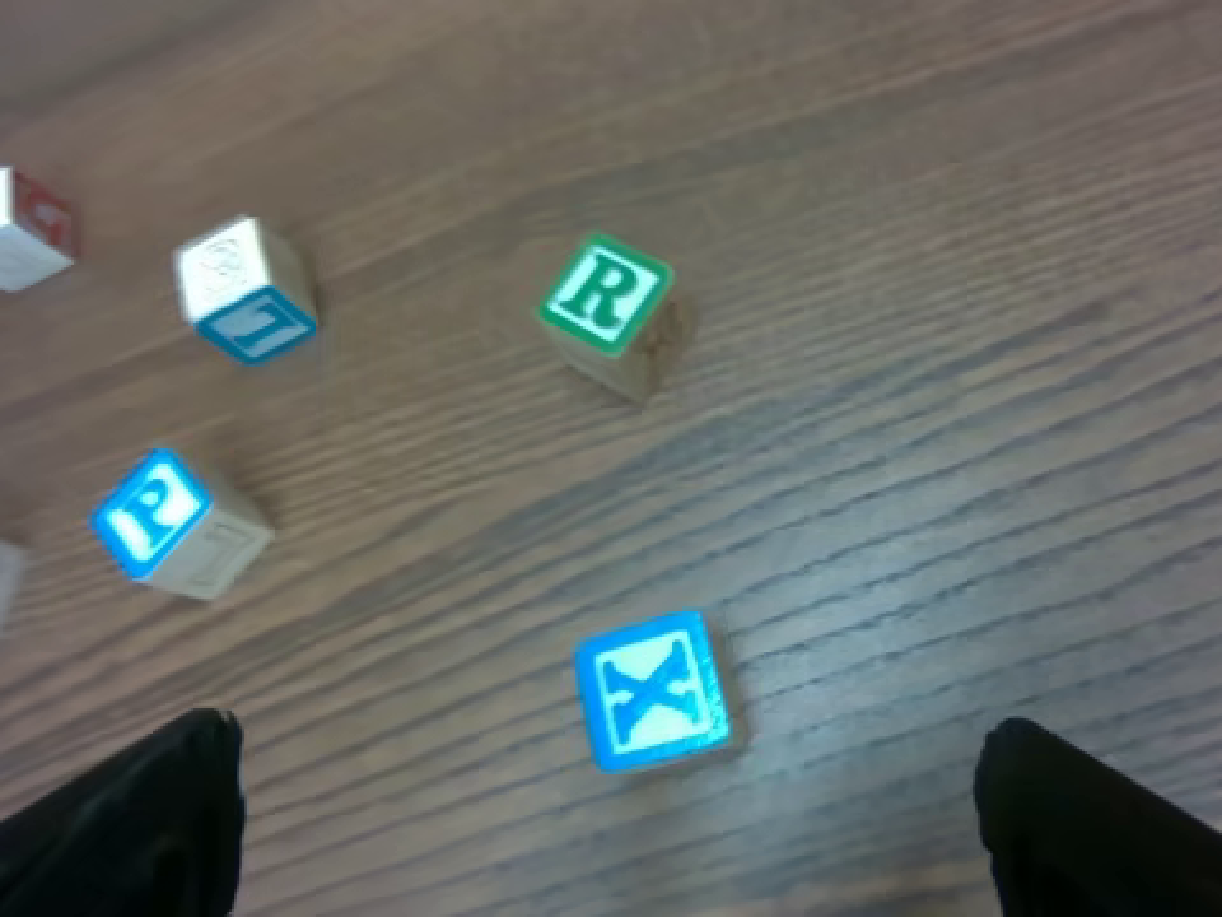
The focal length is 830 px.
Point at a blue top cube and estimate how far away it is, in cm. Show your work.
Location: (159, 505)
Endpoints: (112, 551), (189, 473)
Size in pixels = sqrt((189 - 112)^2 + (551 - 473)^2) = 110 px
True size ≈ 3.0 cm
Depth = focal length * true size / size in pixels = 830 * 3.0 / 110 = 22.6 cm
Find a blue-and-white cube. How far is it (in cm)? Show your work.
Location: (645, 666)
Endpoints: (635, 626), (669, 761)
Size in pixels = sqrt((669 - 635)^2 + (761 - 626)^2) = 139 px
True size ≈ 3.0 cm
Depth = focal length * true size / size in pixels = 830 * 3.0 / 139 = 17.9 cm
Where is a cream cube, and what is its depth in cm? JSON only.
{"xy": [6, 227], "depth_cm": 29.7}
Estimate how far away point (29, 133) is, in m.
0.37
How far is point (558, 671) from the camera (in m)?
0.22
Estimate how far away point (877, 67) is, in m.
0.26
